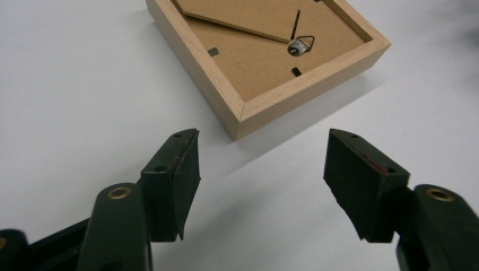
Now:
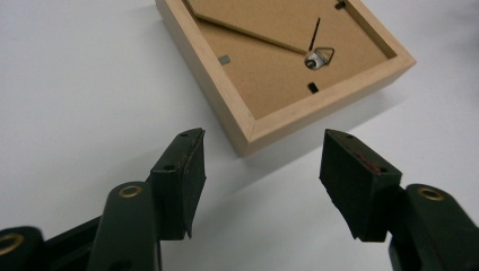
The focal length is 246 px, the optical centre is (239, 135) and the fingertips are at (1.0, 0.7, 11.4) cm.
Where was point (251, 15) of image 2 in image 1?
[235, 10]
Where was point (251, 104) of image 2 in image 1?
[240, 89]
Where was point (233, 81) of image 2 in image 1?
[223, 70]
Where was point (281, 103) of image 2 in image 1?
[268, 87]
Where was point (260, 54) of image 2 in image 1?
[246, 45]
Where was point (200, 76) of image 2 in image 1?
[192, 69]
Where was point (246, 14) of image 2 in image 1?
[231, 9]
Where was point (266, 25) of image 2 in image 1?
[250, 19]
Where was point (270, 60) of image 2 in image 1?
[256, 50]
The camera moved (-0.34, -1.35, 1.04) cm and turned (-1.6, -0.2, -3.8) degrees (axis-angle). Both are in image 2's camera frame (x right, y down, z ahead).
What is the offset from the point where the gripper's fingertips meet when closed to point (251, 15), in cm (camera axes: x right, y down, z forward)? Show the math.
Same point in image 1: (235, 10)
Lens distortion: small
Without the rotation = (235, 10) rotated by (1.6, 0.2, 3.8) degrees = (244, 1)
Shift in y = 1 − 15 = -14 px
Pixels from centre = 1 − 135 = -134 px
Depth = (focal length × move down − pixels from centre × move ahead) ÷ shift = (246 × (-1.35) − (-134) × 1.04) ÷ (-14) = (-332.1 − (-139.36)) ÷ (-14) = -192.74 ÷ (-14) = 13.8 cm
Right of the camera = (x − centre x) × depth ÷ focal length = (251 − 239) × 13.8 ÷ 246 = 0.7 cm
Down from the camera = (y − centre y) × depth ÷ focal length = (15 − 135) × 13.8 ÷ 246 = -6.7 cm
Offset = (right, down, depth) − fingertips = (0.7, -6.7, 13.8) − (1.0, 0.7, 11.4) = (-0.3, -7.4, 2.4) cm
Between the fingers? no
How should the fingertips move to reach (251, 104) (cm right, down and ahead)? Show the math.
Same point in image 1: (240, 89)
Lens distortion: small
Without the rotation = (240, 89) rotated by (1.6, 0.2, 3.8) degrees = (244, 82)
Shift in y = 82 − 104 = -22 px
Pixels from centre = 82 − 135 = -53 px
Depth = (focal length × move down − pixels from centre × move ahead) ÷ shift = (246 × (-1.35) − (-53) × 1.04) ÷ (-22) = (-332.1 − (-55.12)) ÷ (-22) = -276.98 ÷ (-22) = 12.6 cm
Right of the camera = (x − centre x) × depth ÷ focal length = (251 − 239) × 12.6 ÷ 246 = 0.6 cm
Down from the camera = (y − centre y) × depth ÷ focal length = (104 − 135) × 12.6 ÷ 246 = -1.6 cm
Offset = (right, down, depth) − fingertips = (0.6, -1.6, 12.6) − (1.0, 0.7, 11.4) = (-0.4, -2.3, 1.2) cm
Between the fingers? no
